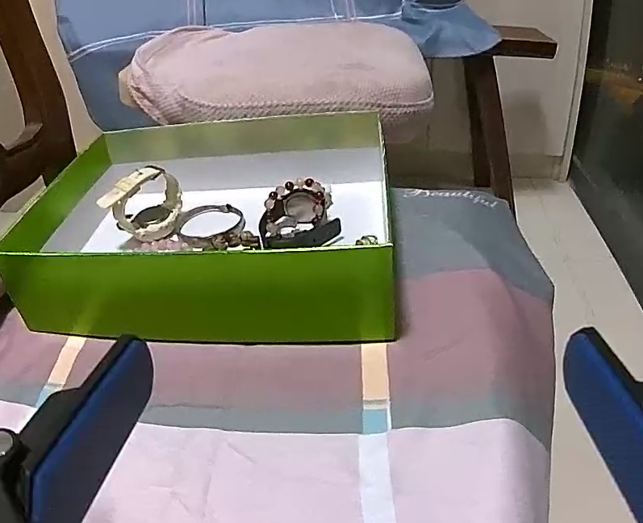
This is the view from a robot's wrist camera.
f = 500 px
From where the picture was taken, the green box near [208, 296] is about 288 mm away.
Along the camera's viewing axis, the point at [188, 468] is 243 mm out.
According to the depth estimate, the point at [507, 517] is 202 mm from the camera.
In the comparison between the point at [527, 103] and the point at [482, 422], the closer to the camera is the point at [482, 422].
